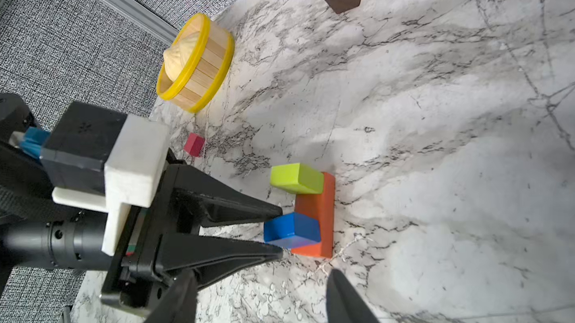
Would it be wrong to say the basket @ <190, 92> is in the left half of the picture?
no

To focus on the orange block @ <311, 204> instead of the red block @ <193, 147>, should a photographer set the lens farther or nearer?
nearer

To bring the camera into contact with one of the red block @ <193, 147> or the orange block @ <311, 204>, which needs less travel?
the orange block

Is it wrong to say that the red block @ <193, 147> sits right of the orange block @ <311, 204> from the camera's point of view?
yes

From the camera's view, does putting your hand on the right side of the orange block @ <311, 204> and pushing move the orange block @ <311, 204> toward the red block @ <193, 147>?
yes

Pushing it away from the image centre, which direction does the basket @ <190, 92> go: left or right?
left

